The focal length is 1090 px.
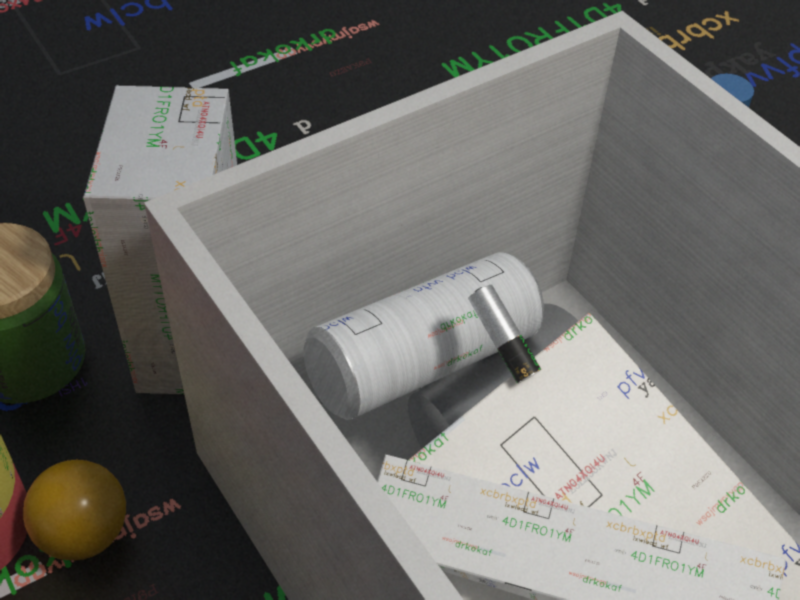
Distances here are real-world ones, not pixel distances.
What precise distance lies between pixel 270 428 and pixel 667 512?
0.200 m

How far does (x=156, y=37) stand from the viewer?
967mm

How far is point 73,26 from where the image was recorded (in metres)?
0.974

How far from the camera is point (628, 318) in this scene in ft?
2.427

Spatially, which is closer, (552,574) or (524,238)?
(552,574)

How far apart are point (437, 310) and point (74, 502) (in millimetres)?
226

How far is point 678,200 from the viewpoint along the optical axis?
2.108 feet

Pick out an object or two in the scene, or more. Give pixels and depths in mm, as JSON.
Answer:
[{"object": "ball", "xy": [74, 510], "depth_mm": 602}, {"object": "battery", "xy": [504, 333], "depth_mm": 543}]

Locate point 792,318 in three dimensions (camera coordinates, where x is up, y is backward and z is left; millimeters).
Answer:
(-10, -600, -215)

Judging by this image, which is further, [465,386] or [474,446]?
[465,386]

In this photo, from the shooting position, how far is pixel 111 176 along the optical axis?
1.942 ft

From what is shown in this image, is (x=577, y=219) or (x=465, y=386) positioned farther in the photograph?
(x=577, y=219)

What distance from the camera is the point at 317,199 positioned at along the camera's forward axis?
0.574 meters

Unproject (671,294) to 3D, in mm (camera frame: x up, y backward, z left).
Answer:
(3, -687, -170)

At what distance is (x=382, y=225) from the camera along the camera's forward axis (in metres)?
0.621

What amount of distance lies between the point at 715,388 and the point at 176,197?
36.2cm

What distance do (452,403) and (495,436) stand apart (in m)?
0.086

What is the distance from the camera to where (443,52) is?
963mm
